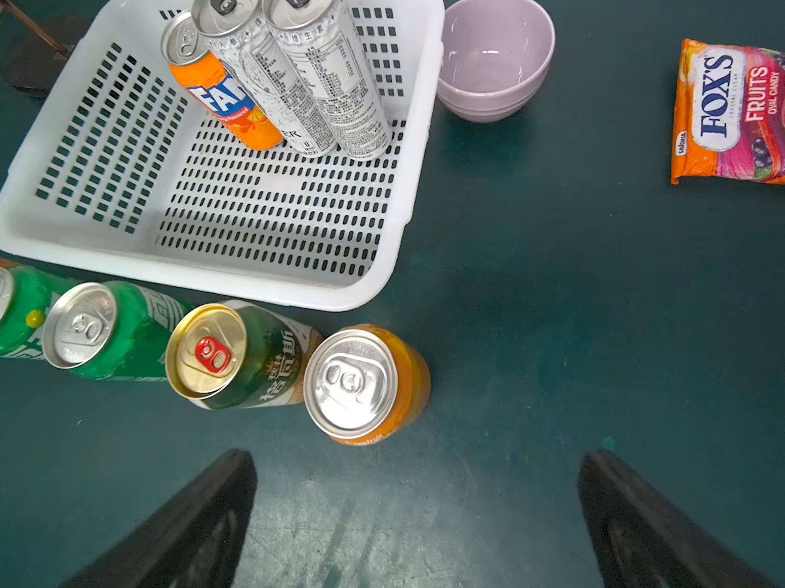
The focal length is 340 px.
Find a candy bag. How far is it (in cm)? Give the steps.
Location: (777, 112)
Edges: (778, 51), (778, 184)
Size in pixels = 184 - 51 = 133 px
Actual size ≈ 11.2 cm
Distance = focal length · actual size / size in pixels = 340 · 11.2 / 133 = 28.6 cm
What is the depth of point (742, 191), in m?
0.306
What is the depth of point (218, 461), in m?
0.083
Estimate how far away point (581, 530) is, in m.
0.252
